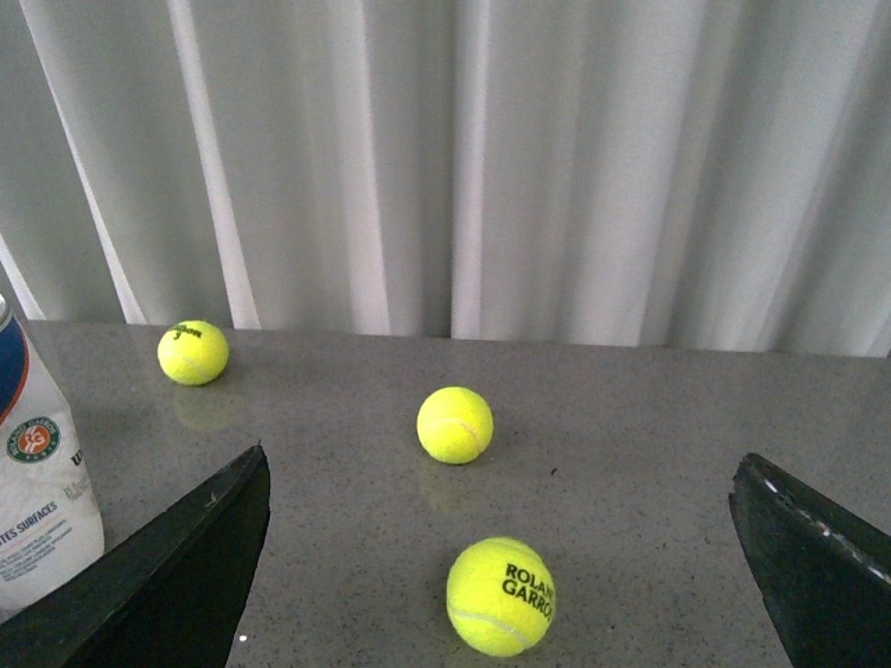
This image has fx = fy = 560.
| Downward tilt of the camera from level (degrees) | 29 |
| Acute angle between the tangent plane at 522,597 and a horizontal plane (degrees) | 39 |
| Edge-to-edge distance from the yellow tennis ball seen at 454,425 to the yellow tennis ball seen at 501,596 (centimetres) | 12.3 |
